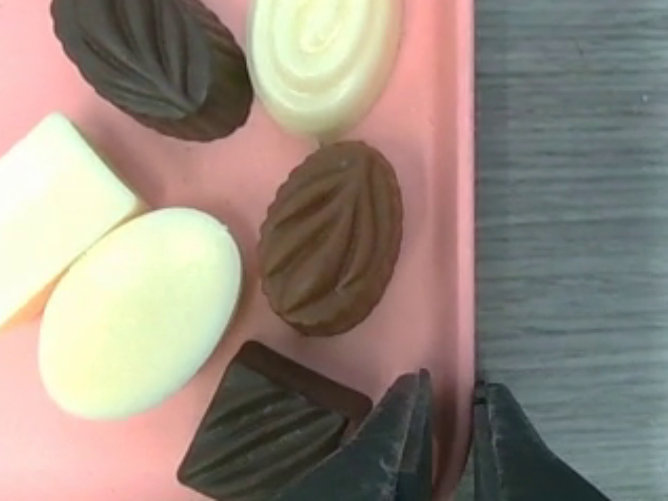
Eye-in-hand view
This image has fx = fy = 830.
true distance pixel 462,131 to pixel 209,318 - 5 cm
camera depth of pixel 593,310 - 15 cm
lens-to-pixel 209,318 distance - 15 cm
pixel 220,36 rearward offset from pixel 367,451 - 4 cm
